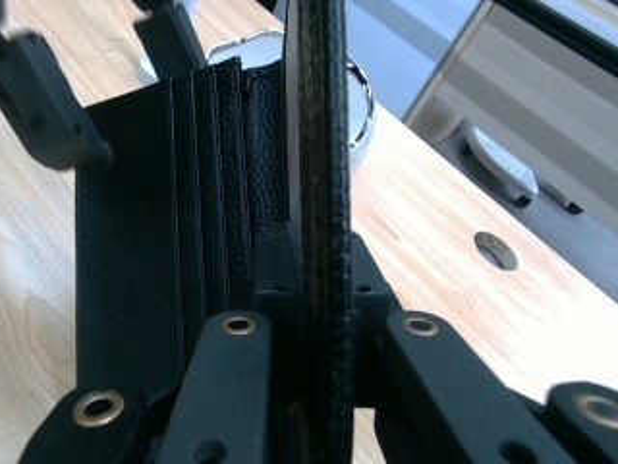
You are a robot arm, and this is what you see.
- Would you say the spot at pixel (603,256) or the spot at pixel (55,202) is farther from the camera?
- the spot at pixel (603,256)
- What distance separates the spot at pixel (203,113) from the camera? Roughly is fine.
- 16 cm
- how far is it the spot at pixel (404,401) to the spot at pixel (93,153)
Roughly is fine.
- 14 cm
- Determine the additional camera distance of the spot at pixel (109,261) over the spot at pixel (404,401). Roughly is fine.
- 10 cm
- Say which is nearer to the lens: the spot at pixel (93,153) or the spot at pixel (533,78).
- the spot at pixel (93,153)
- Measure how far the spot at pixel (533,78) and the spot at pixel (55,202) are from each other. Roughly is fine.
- 132 cm
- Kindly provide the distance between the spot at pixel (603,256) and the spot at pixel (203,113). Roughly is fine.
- 213 cm
